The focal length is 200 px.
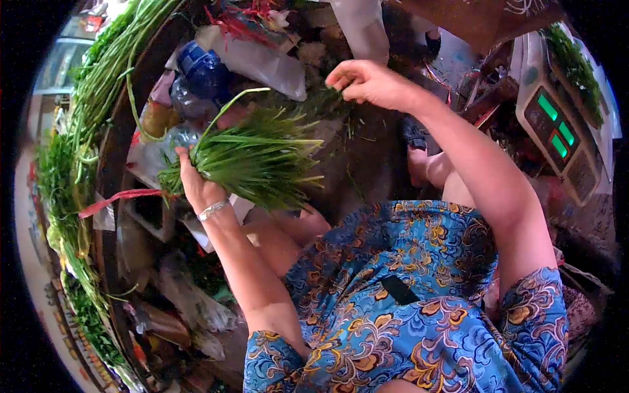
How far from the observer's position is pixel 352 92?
261mm

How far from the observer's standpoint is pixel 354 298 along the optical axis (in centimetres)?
34.9

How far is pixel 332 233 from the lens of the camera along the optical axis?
468 millimetres

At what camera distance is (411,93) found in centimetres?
21.3

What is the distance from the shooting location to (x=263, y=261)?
35.7 cm

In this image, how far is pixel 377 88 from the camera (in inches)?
9.29

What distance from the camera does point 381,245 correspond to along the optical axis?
1.520 feet
